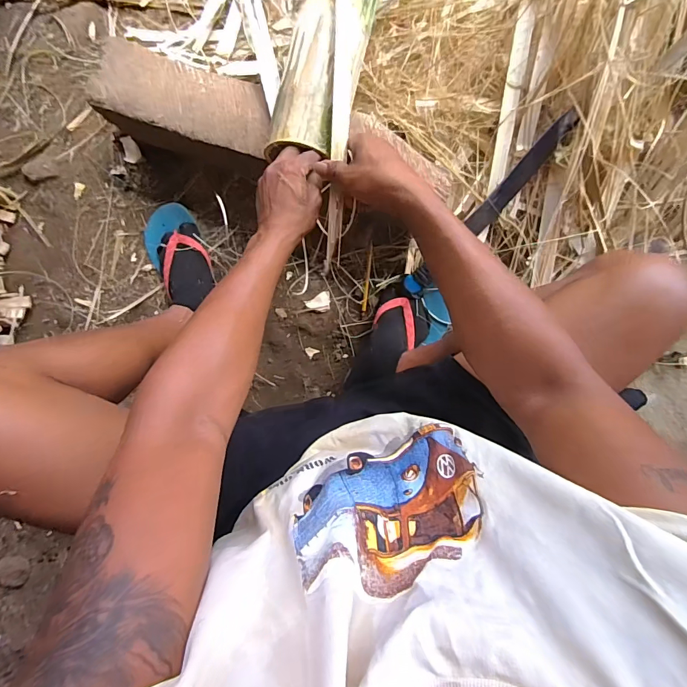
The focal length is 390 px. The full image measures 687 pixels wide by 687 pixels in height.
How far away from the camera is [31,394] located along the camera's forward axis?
0.333 metres

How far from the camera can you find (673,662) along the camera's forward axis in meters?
0.168

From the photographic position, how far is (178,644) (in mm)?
193

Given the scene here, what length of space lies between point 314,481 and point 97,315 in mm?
645

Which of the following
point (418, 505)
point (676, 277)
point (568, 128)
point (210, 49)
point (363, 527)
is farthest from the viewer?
point (210, 49)

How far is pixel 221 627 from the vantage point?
215 millimetres

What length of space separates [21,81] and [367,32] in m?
0.764

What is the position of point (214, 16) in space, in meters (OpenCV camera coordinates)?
(-0.231, -0.588, 0.710)

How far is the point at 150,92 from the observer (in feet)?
2.003

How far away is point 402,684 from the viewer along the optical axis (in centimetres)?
18.5

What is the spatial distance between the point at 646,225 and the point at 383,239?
1.349 ft

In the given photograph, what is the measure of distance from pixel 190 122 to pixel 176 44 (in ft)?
0.637

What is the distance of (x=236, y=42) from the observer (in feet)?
2.307

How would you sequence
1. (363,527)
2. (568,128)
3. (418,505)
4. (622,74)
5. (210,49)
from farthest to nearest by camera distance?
(210,49)
(568,128)
(622,74)
(418,505)
(363,527)

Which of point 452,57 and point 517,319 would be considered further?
point 452,57

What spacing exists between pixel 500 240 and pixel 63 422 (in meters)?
0.649

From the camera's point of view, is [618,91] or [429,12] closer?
[618,91]

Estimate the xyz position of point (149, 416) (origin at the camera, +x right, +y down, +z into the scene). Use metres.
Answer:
(-0.138, 0.052, 0.281)

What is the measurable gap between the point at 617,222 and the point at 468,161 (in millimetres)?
273

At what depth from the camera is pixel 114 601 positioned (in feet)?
0.622

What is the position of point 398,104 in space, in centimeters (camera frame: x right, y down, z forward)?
(8.8, -38.2, 63.1)

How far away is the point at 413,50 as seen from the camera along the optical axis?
0.623 m

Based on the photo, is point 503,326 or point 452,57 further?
point 452,57
